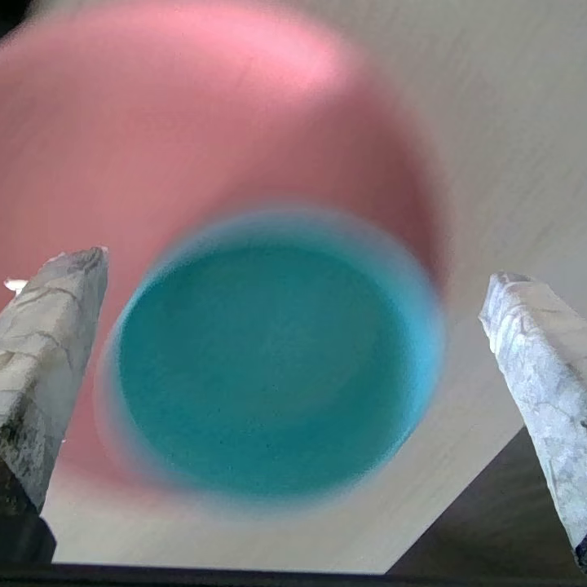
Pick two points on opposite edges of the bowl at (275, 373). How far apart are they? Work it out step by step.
Real size ≈ 11.4 cm
Opposite edges: (275, 214), (275, 500)
Size in the image = 500 − 214 = 286 px
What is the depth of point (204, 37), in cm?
18.3
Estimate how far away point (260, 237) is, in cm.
21.7
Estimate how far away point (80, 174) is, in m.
0.203
